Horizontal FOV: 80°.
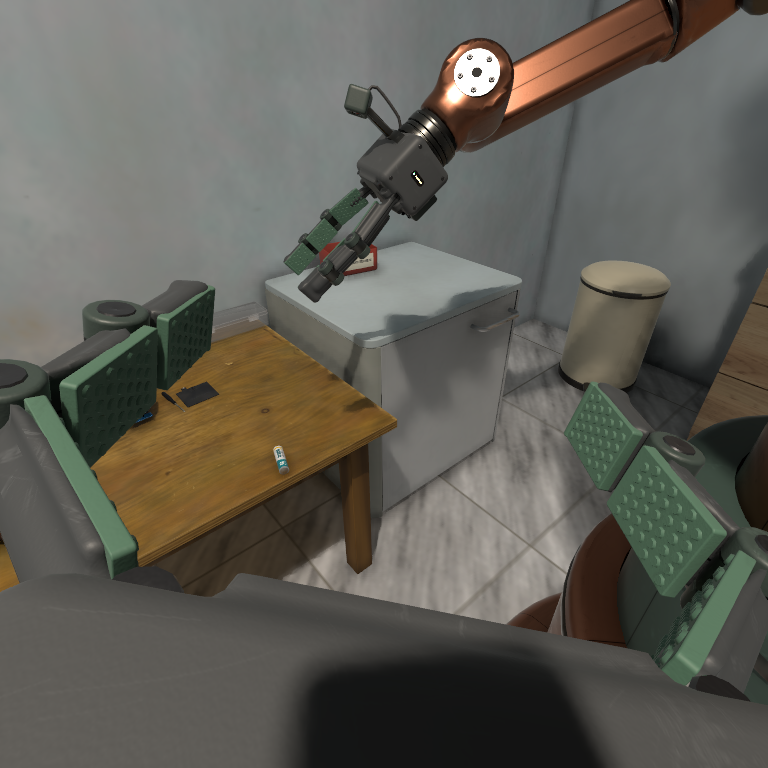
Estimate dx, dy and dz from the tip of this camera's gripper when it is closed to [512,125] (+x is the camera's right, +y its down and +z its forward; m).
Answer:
(0.149, -0.304, 0.384)

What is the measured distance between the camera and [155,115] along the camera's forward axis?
80.4cm

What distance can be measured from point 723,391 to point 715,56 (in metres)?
0.90

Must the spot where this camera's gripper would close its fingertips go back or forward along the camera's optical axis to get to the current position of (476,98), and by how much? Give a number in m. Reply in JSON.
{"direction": "forward", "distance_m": 0.299}

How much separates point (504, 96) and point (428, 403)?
2.117 feet

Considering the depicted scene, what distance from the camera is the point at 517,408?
56.93 inches

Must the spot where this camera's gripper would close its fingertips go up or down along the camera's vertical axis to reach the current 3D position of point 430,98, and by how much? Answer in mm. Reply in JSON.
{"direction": "up", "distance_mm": 290}

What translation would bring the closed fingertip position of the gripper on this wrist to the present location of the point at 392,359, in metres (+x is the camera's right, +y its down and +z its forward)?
(0.010, -0.039, 0.706)

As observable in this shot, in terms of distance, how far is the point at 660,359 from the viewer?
162.4 cm

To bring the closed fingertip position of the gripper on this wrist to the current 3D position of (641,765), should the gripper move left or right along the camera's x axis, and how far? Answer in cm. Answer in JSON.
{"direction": "right", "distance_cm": 1.6}

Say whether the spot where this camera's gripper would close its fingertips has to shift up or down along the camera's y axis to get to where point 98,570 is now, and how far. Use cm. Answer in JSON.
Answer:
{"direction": "down", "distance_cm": 3.4}

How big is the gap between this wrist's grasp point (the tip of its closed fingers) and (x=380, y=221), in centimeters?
35.9

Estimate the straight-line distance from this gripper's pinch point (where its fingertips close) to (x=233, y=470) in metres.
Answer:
0.56

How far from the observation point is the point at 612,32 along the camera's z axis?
1.694 feet

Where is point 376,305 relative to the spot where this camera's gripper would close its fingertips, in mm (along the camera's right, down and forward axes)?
(-22, -154, 777)

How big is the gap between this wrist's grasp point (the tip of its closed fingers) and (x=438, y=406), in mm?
891

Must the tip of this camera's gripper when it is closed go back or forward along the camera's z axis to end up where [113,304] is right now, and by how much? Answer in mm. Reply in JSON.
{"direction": "back", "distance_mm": 45}

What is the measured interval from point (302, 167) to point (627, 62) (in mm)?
683

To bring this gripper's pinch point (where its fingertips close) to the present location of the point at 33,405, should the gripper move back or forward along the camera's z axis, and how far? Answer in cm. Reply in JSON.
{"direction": "back", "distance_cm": 8.5}

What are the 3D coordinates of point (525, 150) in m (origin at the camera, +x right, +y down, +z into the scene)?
(0.454, -0.750, 1.476)
